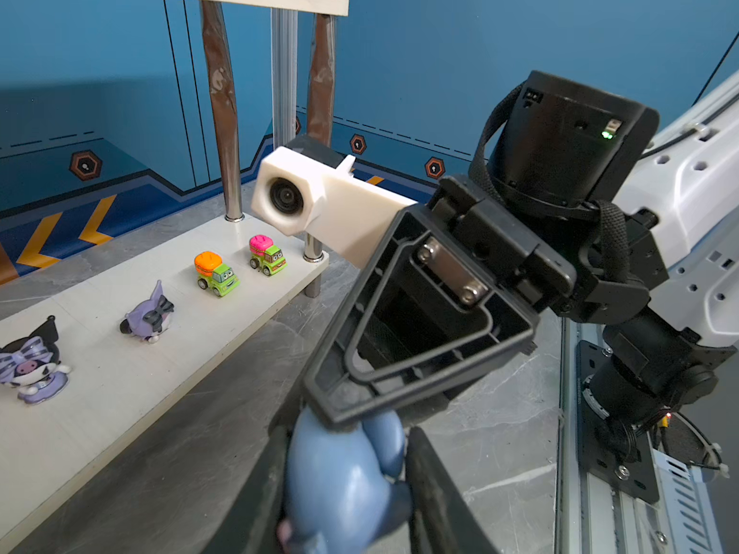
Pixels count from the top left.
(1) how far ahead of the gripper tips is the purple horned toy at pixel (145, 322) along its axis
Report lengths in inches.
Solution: Something like 7.2 inches.
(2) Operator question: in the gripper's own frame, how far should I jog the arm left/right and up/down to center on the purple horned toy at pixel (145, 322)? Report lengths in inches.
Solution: The gripper should go 7.6 inches left and 3.8 inches down.
